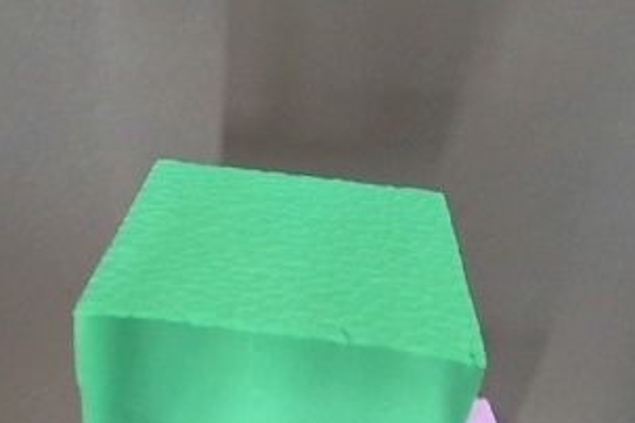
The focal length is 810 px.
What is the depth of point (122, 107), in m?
0.22
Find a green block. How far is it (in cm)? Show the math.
Position in the image: (281, 350)
Opposite edges: (80, 387), (464, 421)
Span in the image = √((464 - 80)² + (421 - 387)²) = 386 px
True span ≈ 5.6 cm
Depth = focal length × true span / span in the image = 810 × 5.6 / 386 = 11.8 cm
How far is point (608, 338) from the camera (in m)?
0.27
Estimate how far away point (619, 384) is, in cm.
28.0
